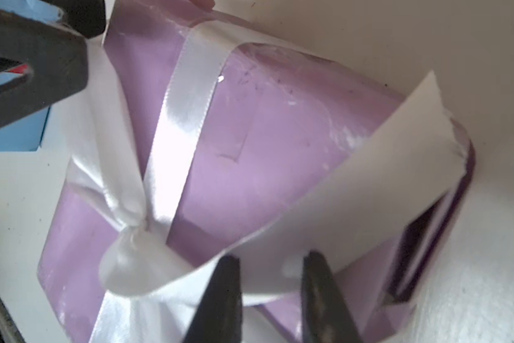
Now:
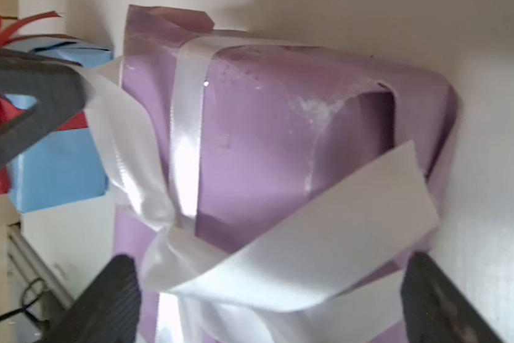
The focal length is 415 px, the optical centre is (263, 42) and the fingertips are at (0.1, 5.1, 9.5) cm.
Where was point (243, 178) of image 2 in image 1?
[245, 197]
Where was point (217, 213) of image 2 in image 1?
[203, 227]
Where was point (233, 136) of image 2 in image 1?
[245, 148]
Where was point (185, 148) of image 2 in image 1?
[174, 143]
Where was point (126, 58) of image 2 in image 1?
[115, 19]
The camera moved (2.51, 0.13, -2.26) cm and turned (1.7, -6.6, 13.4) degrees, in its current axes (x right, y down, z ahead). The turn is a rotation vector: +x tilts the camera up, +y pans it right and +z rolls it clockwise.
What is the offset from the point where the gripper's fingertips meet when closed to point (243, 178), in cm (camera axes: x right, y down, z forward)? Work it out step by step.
Match in image 1: (245, 197)
Lens distortion: small
With the camera's turn undone = (245, 197) rotated by (-1.7, 6.6, -13.4) degrees = (331, 207)
Shift in x = 331 − 243 = 88 px
Pixels from centre = 331 − 263 = 68 px
Depth = (focal length × move right − pixels from centre × move ahead) ÷ shift = (415 × 2.51 − 68 × (-2.26)) ÷ 88 = (1041.65 − (-153.68)) ÷ 88 = 1195.33 ÷ 88 = 13.6 cm
Right of the camera ≈ -0.7 cm
Down from the camera ≈ 4.1 cm
From the fingertips = (right, down, depth) − fingertips = (-0.7, 4.1, 13.6) − (0.1, 5.1, 9.5) = (-0.8, -1.0, 4.1) cm
Between the fingers? no
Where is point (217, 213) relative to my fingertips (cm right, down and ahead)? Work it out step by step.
Match in image 1: (203, 227)
Lens distortion: small
With the camera's turn undone = (203, 227) rotated by (-1.7, 6.6, -13.4) degrees = (297, 245)
Shift in x = 297 − 217 = 80 px
Pixels from centre = 297 − 263 = 34 px
Depth = (focal length × move right − pixels from centre × move ahead) ÷ shift = (415 × 2.51 − 34 × (-2.26)) ÷ 80 = (1041.65 − (-76.84)) ÷ 80 = 1118.49 ÷ 80 = 14.0 cm
Right of the camera ≈ -1.5 cm
Down from the camera ≈ 5.4 cm
From the fingertips = (right, down, depth) − fingertips = (-1.5, 5.4, 14.0) − (0.1, 5.1, 9.5) = (-1.6, 0.3, 4.5) cm
Between the fingers? no
